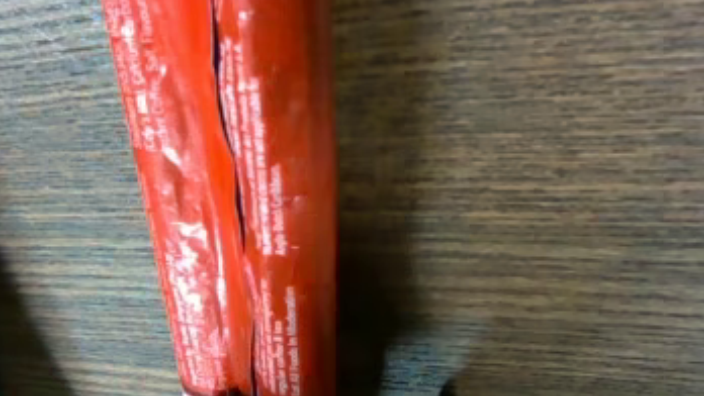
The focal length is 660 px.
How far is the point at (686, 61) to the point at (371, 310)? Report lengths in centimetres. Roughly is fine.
About 5 cm.
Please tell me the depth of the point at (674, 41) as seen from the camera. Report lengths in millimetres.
It's about 65 mm away.
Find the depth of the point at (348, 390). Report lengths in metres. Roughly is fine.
About 0.10 m.
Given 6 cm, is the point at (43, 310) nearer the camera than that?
no
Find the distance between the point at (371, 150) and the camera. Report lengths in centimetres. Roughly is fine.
The depth is 8 cm.
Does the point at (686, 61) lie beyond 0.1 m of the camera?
no
